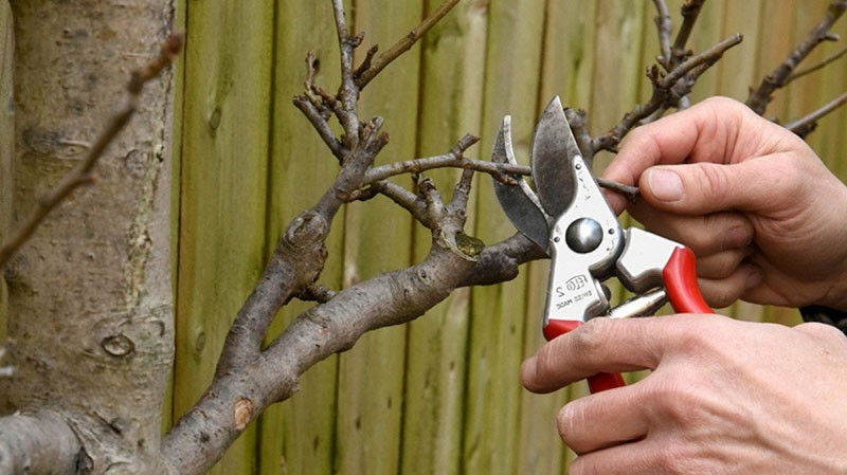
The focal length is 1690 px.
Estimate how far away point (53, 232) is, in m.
0.641
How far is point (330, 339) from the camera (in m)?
0.753
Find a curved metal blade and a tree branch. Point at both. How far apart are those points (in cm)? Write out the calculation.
Curved metal blade: pixel (519, 195), depth ≈ 82.1 cm
Tree branch: pixel (666, 91), depth ≈ 88.3 cm
Difference across the image ≈ 9.8 cm
Depth difference = 88.3 - 82.1 = 6.2 cm
Straight-line distance = √(difference across the image² + depth difference²) = √(9.8² + 6.2²) = 11.6 cm
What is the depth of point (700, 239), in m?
0.865
